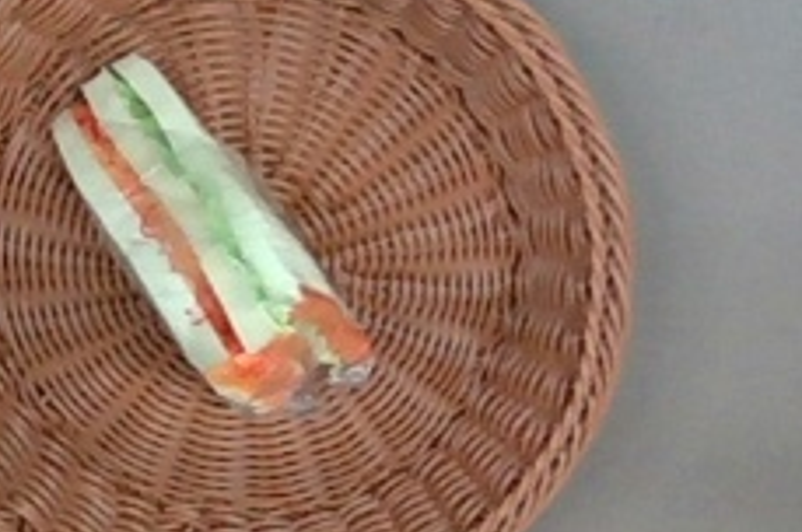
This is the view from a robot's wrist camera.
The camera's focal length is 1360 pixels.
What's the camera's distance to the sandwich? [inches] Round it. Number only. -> 18
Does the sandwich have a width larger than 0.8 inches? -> yes
